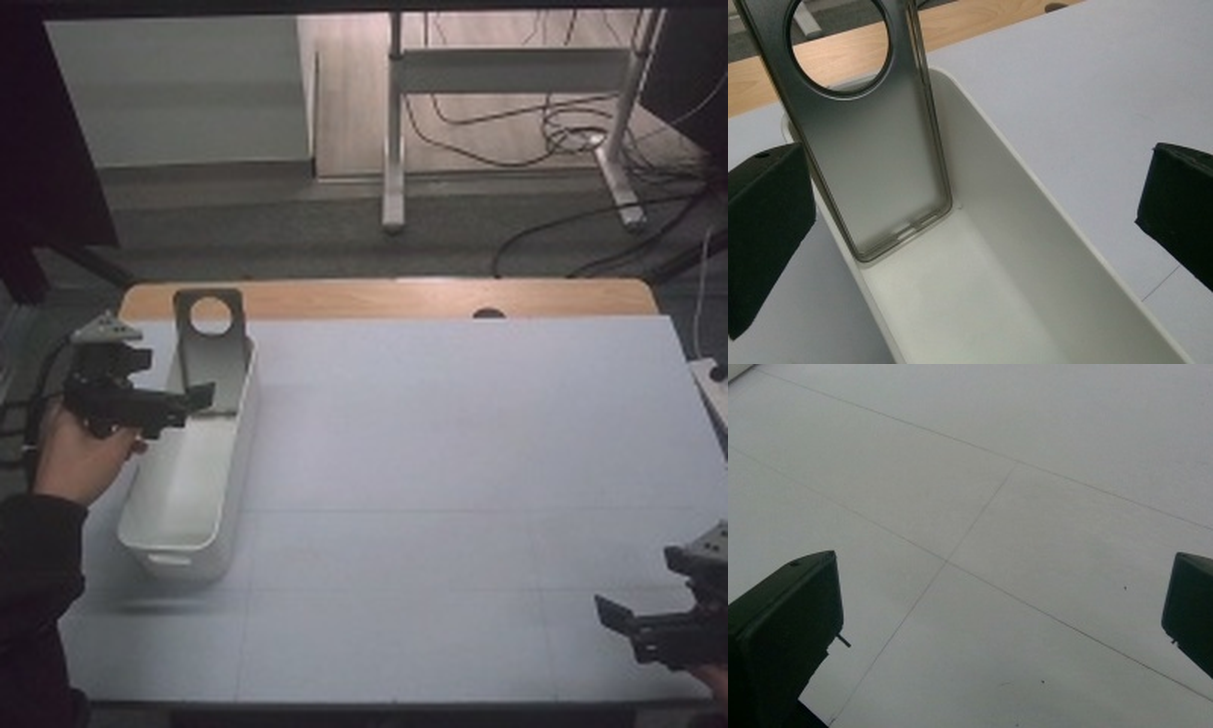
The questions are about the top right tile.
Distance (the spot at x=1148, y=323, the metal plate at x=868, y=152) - 16 cm
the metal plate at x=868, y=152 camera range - 19 cm
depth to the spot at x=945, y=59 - 34 cm
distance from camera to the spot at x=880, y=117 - 19 cm
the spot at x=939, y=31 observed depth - 41 cm
